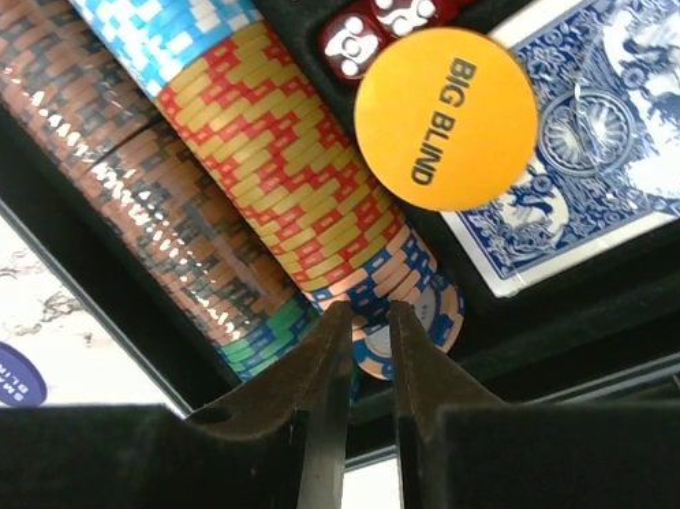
Operator: How wide must the gripper open to fit around the yellow disc at (445,101)?
Robot: around 0.047 m
Operator: What's the depth of the yellow disc at (445,101) in this frame?
Robot: around 0.135 m
Operator: What's the 3D distance the blue-backed card deck at (560,217) to the yellow disc at (445,101)?
Robot: around 0.044 m
